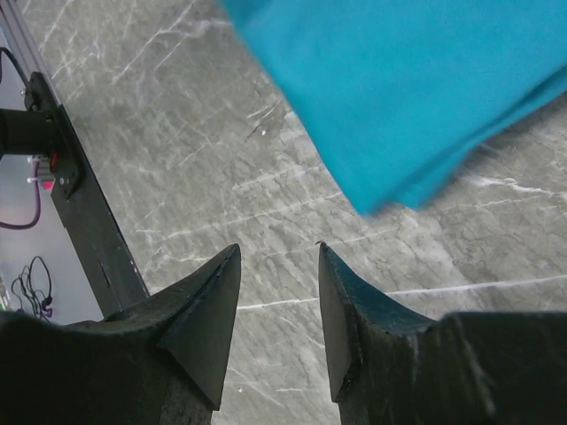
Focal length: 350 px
The camera is separated from pixel [306, 50] by 236 millimeters.
Measured in 3D, the distance from pixel [517, 98] to pixel [367, 286] is 141 millimeters.
Depth-wise, pixel [174, 215] exceeds pixel [406, 142] by 162 millimeters.
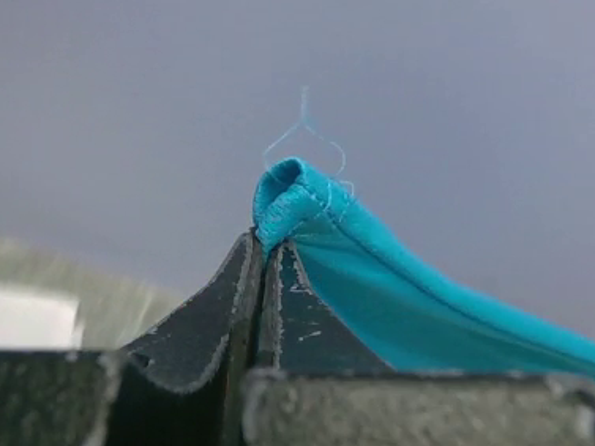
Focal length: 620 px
The camera is separated from pixel [389, 186] by 633 millimeters.
Measured in 3D, the distance from pixel [149, 279] to pixel [276, 130] is 258 millimeters.
Depth-wise, pixel [120, 309] exceeds pixel [430, 22] by 189 millimeters.
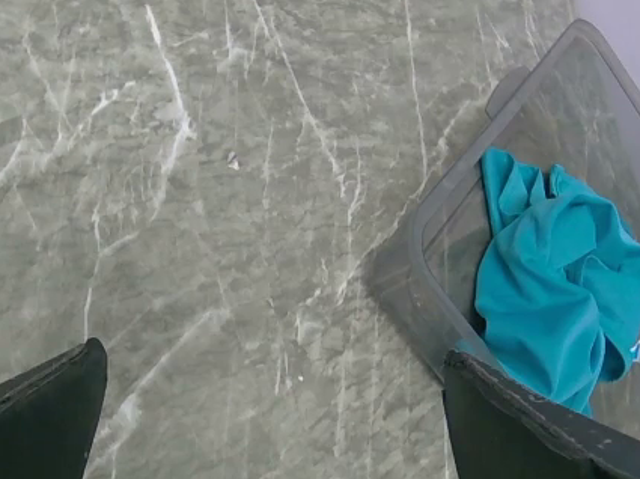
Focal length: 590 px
The camera is separated from pixel [214, 258] by 393 millimeters.
Measured in 3D, the distance from pixel [333, 463] to pixel [637, 106] is 516 millimeters.
Depth-wise, pixel [563, 223] exceeds pixel [372, 413] by 93 millimeters.
